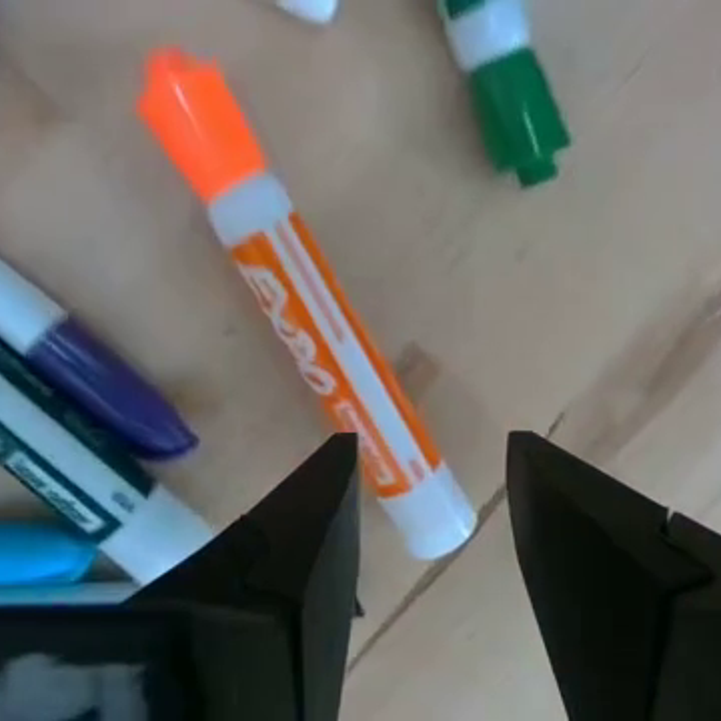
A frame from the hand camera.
If the left and right halves of the photo were swapped, would the cap at (519, 117) end up in the right half?
=> no
Is the cap at (519, 117)'s pixel x-coordinate less than half the image width?
=> no
